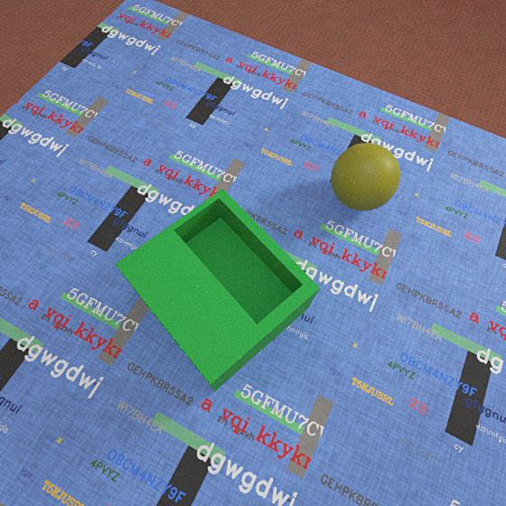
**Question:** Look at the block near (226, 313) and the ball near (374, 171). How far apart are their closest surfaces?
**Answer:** approx. 95 millimetres

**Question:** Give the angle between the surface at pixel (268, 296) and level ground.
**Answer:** approx. 0 degrees

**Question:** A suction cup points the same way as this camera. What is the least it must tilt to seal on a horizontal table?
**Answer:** approx. 24 degrees

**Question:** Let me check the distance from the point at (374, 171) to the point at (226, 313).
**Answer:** approx. 188 millimetres

